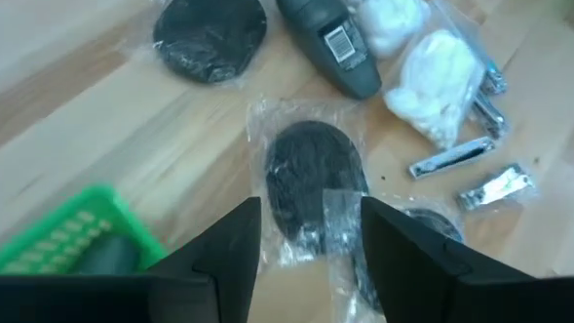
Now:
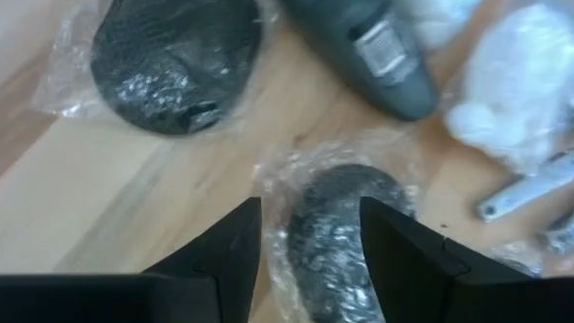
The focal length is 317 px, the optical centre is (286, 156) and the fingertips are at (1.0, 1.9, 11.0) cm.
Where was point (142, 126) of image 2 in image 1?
[179, 73]
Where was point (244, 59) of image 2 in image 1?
[250, 41]
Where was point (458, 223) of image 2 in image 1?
[394, 178]
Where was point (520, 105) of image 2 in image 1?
[436, 93]
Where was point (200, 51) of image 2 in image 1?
[224, 32]
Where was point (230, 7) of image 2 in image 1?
[247, 11]
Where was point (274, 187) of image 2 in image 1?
[260, 127]
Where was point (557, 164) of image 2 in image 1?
[468, 144]
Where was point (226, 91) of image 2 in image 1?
[236, 59]
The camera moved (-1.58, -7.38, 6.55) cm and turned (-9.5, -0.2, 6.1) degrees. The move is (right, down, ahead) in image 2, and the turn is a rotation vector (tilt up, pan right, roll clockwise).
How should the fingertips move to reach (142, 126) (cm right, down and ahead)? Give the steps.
Match in image 1: (179, 73)
Lens distortion: small
Without the rotation = (179, 73) rotated by (9.5, 0.2, -6.1) degrees = (163, 27)
Disparity in y = 27 - 126 = -99 px
Pixels from centre = 27 - 156 = -129 px
Depth = (focal length * move down - pixels from centre * move ahead) / disparity = (317 * (-7.38) - (-129) * 6.55) / (-99) = (-2339.46 - (-844.95)) / (-99) = -1494.51 / (-99) = 15.1 cm
Right of the camera = (x - centre x) * depth / focal length = (142 - 286) * 15.1 / 317 = -6.9 cm
Down from the camera = (y - centre y) * depth / focal length = (126 - 156) * 15.1 / 317 = -1.4 cm
From the fingertips = (right, down, depth) - fingertips = (-6.9, -1.4, 15.1) - (1.0, 1.9, 11.0) = (-7.9, -3.3, 4.1) cm
Between the fingers? no
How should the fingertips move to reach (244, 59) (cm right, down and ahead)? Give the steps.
Match in image 1: (250, 41)
Lens distortion: small
Without the rotation = (250, 41) rotated by (9.5, 0.2, -6.1) degrees = (232, -18)
Disparity in y = -18 - 59 = -77 px
Pixels from centre = -18 - 156 = -174 px
Depth = (focal length * move down - pixels from centre * move ahead) / disparity = (317 * (-7.38) - (-174) * 6.55) / (-77) = (-2339.46 - (-1139.7)) / (-77) = -1199.76 / (-77) = 15.6 cm
Right of the camera = (x - centre x) * depth / focal length = (244 - 286) * 15.6 / 317 = -2.1 cm
Down from the camera = (y - centre y) * depth / focal length = (59 - 156) * 15.6 / 317 = -4.8 cm
From the fingertips = (right, down, depth) - fingertips = (-2.1, -4.8, 15.6) - (1.0, 1.9, 11.0) = (-3.1, -6.7, 4.6) cm
Between the fingers? no
